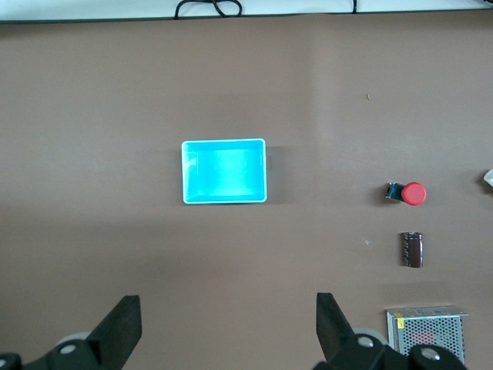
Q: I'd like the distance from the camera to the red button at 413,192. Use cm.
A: About 48.3 centimetres.
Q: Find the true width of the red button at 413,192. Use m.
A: About 0.039 metres, judging by the image.
